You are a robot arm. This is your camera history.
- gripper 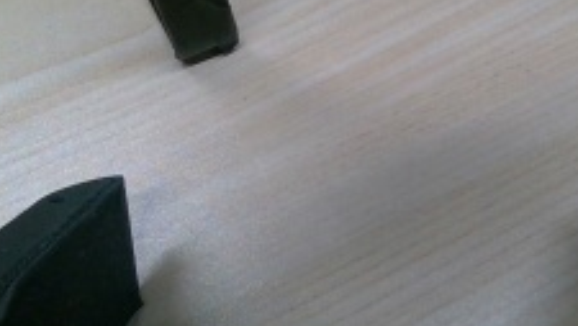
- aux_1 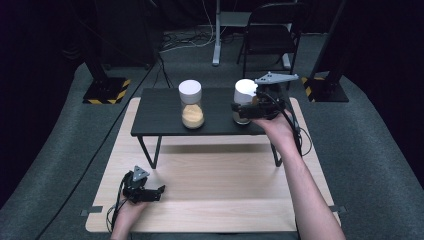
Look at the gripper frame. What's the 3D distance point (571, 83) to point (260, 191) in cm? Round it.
9 centimetres
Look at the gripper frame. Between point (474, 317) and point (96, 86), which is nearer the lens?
point (474, 317)
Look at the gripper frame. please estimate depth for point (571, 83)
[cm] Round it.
14 centimetres
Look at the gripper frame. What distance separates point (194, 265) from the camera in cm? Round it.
13 centimetres
